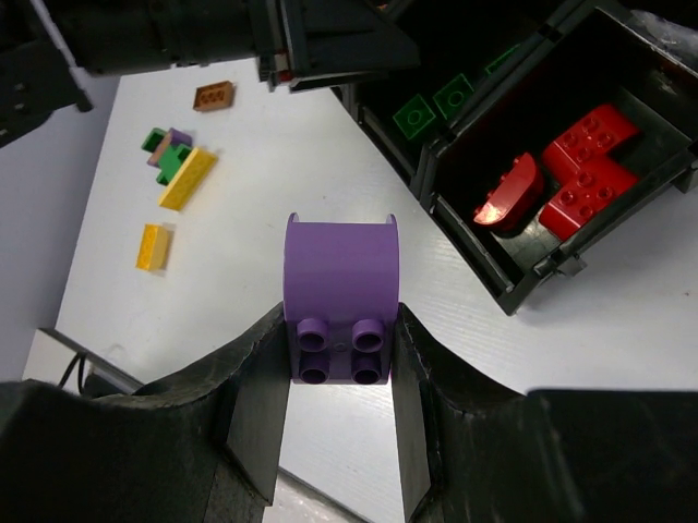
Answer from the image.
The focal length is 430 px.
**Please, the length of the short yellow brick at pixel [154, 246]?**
around 61 millimetres

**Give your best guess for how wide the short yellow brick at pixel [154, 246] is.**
around 39 millimetres

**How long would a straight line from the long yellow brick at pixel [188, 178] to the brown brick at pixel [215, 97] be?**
around 114 millimetres

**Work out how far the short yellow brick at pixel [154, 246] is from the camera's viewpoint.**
around 567 millimetres

